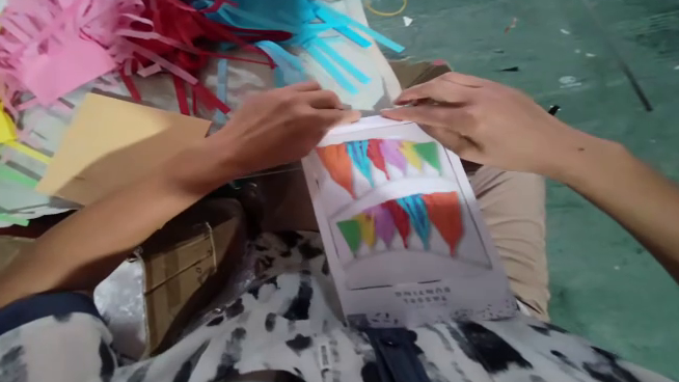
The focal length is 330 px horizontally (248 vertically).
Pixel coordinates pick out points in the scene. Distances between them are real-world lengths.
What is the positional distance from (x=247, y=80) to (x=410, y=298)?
1.111ft

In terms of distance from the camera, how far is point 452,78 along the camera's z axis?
0.305 metres

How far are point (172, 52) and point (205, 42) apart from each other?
0.041 m

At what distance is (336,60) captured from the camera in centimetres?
34.7

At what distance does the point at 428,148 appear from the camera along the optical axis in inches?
13.46

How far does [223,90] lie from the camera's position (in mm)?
344

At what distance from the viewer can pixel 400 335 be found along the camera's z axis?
1.073 feet

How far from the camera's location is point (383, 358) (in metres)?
0.291

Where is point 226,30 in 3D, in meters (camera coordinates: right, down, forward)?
(-0.126, -0.241, 0.317)

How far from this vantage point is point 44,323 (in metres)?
0.216

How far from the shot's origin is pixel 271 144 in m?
0.264

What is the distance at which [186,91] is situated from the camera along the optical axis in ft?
1.105

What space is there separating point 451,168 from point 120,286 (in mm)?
850

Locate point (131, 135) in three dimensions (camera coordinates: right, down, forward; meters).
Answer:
(-0.245, -0.082, 0.340)

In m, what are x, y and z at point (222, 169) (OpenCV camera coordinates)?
(-0.098, -0.023, 0.264)

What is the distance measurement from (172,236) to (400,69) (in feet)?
2.475

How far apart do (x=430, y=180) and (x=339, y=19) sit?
10.02 inches
